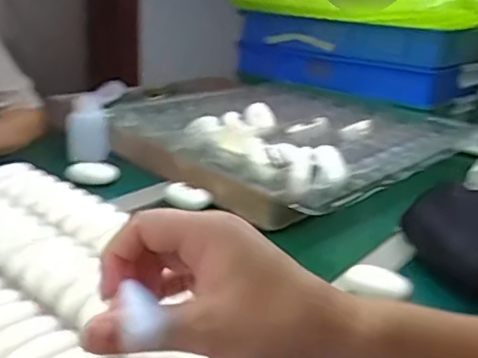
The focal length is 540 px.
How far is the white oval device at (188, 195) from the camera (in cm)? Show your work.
Endpoints: (164, 189), (211, 204)
True size: about 7.0 cm
Apparent size = sqrt((211 - 164)^2 + (204 - 189)^2) = 49 px
Depth = focal length * true size / apparent size = 540 * 7.0 / 49 = 77.1 cm
